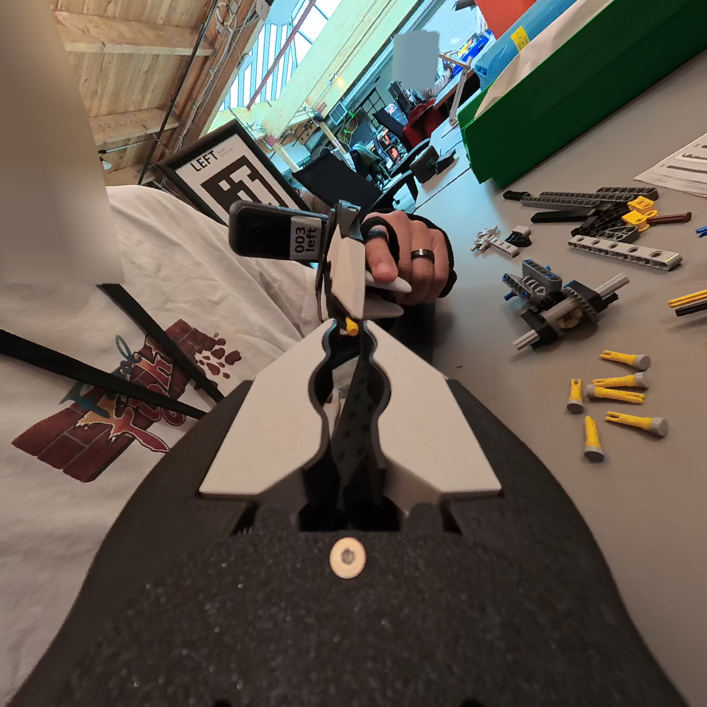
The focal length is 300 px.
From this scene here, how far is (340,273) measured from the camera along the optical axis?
178 millimetres

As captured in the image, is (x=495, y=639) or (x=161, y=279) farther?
(x=161, y=279)

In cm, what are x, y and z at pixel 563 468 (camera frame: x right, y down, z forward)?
(10.7, 5.9, 15.2)

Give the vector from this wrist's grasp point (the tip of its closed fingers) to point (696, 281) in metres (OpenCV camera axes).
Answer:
(0.196, -0.026, 0.016)

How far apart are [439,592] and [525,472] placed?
0.04 m

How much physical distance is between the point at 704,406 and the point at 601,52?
0.42 meters

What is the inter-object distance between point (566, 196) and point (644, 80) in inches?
7.63

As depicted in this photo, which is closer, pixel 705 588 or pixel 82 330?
pixel 705 588

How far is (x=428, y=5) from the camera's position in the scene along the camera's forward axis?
14.160 ft

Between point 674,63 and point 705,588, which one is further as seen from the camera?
point 674,63

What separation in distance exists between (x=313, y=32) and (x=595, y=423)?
23.017 feet

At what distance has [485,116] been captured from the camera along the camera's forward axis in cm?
37.8

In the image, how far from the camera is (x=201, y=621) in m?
0.04

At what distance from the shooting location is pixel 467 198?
517 mm

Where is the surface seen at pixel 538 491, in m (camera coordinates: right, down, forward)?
(0.040, 0.030, 0.064)

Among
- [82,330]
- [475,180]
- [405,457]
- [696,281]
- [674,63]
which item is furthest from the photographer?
[475,180]

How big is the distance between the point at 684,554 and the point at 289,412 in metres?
0.15

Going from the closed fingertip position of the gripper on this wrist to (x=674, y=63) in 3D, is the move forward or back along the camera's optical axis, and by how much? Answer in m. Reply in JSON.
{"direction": "forward", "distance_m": 0.175}

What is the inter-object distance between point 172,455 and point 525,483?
8.2 cm

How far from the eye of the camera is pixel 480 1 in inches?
43.88

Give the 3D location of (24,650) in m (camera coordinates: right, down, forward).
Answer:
(-0.180, 0.162, 0.162)

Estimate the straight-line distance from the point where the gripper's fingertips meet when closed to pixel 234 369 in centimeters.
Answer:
18.3

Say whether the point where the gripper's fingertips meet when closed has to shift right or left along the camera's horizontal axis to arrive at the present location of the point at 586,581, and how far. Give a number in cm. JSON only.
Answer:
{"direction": "right", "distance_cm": 4.0}

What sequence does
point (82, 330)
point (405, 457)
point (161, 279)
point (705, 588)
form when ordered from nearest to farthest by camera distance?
point (405, 457), point (705, 588), point (82, 330), point (161, 279)

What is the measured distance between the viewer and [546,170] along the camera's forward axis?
385 mm

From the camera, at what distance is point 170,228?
1.060ft

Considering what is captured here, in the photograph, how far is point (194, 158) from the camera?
2.141 ft
